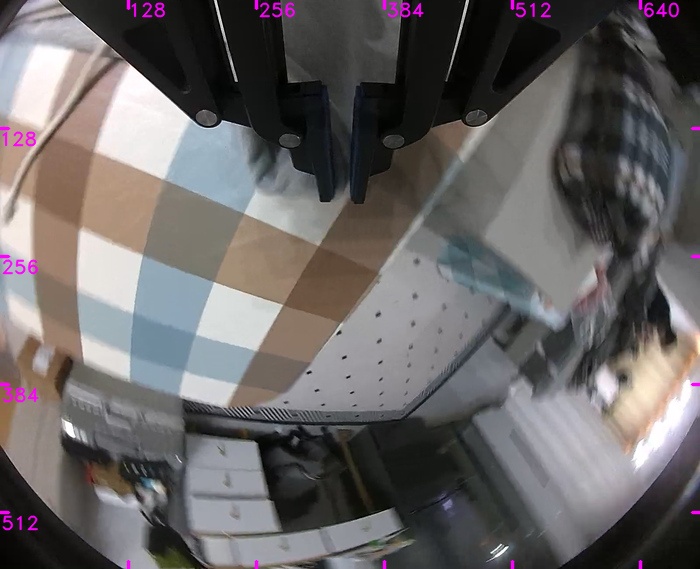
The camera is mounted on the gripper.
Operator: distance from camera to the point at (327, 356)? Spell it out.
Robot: ninety-five centimetres
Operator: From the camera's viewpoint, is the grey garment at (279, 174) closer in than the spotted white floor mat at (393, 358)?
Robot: yes
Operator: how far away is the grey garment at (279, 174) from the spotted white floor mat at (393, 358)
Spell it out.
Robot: one hundred six centimetres
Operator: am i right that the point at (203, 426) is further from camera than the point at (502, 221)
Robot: yes
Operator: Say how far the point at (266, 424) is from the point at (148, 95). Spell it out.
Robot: one hundred twenty-four centimetres
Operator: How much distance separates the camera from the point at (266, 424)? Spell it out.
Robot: one hundred two centimetres
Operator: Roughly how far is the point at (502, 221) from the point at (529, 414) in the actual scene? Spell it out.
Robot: two hundred sixty-nine centimetres
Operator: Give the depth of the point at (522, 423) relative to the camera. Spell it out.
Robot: one hundred seventy-nine centimetres
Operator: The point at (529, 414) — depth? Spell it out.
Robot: one hundred seventy-nine centimetres
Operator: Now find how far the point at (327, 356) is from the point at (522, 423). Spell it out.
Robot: two hundred twenty-five centimetres
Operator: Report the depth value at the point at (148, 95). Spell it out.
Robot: ten centimetres
